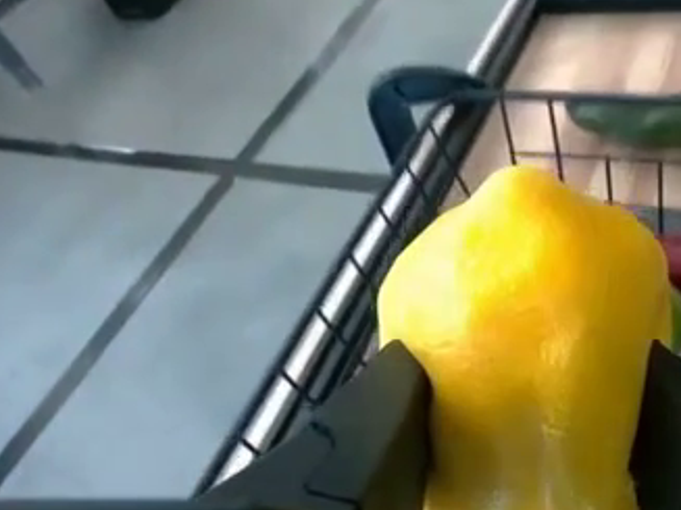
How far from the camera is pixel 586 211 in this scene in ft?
0.29

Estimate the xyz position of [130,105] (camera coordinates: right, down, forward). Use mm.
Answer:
(-770, -567, 2742)

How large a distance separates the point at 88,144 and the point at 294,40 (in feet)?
2.73

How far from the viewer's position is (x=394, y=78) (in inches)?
20.02

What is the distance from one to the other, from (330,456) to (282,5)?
3020 millimetres

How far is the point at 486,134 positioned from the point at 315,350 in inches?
8.38

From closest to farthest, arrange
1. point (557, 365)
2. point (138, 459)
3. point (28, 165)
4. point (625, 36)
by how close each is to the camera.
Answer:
1. point (557, 365)
2. point (625, 36)
3. point (138, 459)
4. point (28, 165)

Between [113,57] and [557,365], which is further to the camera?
[113,57]

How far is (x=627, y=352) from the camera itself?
3.26 inches

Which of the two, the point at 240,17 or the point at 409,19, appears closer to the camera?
the point at 409,19

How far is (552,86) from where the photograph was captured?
507mm

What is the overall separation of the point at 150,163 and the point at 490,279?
2.42 m

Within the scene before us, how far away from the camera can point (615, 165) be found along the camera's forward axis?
16.49 inches

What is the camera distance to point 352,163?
1976mm

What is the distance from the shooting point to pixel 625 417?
0.272ft

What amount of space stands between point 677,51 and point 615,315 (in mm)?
484

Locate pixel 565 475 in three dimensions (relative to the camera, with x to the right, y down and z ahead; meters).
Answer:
(0.028, 0.028, 0.082)

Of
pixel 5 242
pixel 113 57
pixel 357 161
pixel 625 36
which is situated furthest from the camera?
pixel 113 57

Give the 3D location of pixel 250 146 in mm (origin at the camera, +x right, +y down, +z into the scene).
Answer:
(-269, -344, 2240)

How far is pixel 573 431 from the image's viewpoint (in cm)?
8.0

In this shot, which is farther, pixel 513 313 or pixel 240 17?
pixel 240 17

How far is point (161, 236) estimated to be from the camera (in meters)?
2.09

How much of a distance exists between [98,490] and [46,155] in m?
1.54
